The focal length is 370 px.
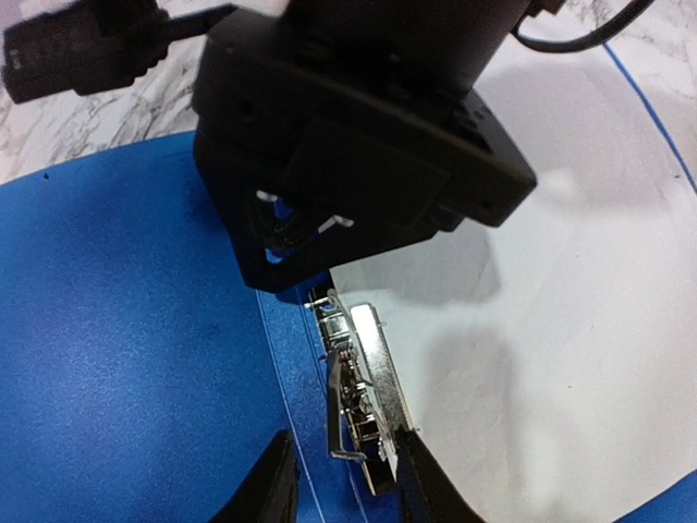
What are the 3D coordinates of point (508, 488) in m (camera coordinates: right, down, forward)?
(0.072, 0.104, 0.132)

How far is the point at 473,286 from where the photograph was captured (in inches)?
6.16

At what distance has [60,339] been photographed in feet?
0.593

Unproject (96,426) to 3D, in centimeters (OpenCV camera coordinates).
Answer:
(-14.3, 9.8, 16.4)

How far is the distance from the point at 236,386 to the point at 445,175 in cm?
14.1

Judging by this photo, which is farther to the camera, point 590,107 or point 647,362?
point 590,107

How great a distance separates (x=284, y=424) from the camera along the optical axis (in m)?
0.154

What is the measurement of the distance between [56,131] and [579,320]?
37.6cm

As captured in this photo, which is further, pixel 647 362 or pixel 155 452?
pixel 155 452

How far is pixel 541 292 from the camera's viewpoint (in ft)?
0.495

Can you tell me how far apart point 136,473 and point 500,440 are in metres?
0.185

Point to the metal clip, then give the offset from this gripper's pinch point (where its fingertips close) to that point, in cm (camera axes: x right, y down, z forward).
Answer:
(359, 414), offset (0.6, 1.4, 5.3)

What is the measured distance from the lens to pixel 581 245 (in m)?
0.152

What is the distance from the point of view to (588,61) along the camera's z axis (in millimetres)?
176

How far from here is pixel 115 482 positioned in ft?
0.509

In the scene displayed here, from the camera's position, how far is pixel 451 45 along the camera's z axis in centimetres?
6.5
